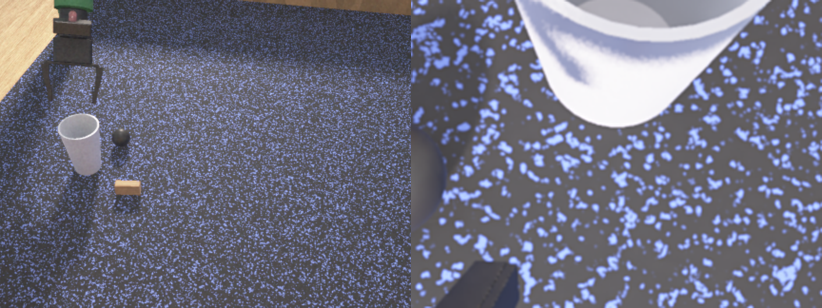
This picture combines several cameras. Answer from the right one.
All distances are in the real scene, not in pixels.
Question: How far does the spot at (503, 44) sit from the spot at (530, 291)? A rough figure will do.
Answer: roughly 93mm

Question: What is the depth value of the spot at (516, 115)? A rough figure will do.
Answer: I'd estimate 257mm.

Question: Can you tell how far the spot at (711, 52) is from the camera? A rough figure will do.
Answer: Somewhere near 176mm.

